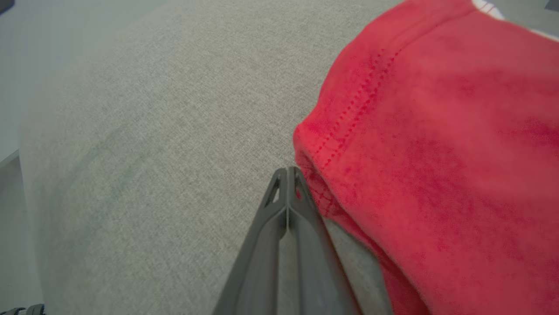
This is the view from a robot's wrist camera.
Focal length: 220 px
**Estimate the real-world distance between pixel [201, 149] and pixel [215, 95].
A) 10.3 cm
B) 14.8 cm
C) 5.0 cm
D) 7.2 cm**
C

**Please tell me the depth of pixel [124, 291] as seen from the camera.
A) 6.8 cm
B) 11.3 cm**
B

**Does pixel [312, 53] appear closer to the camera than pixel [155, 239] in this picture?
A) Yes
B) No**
B

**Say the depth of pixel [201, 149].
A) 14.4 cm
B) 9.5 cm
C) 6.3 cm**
A

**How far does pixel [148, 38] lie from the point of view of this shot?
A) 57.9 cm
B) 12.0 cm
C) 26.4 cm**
C

